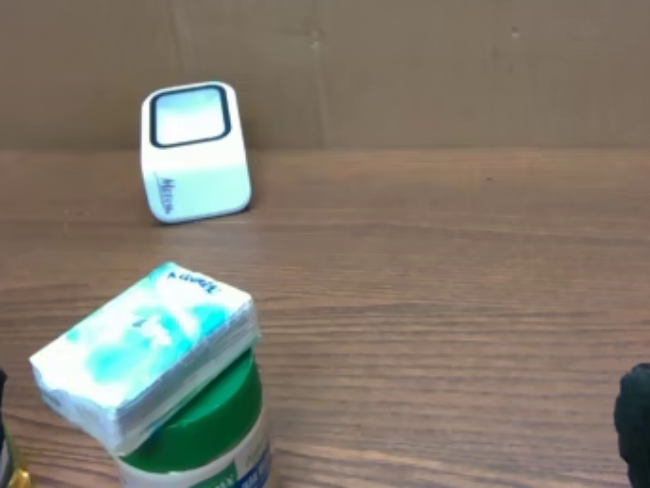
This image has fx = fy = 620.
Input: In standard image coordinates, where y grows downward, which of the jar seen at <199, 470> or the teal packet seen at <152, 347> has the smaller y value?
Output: the teal packet
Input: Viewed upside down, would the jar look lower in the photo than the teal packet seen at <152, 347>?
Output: no
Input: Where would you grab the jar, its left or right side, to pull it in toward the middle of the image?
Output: right
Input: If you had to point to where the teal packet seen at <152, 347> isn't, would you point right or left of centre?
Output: right
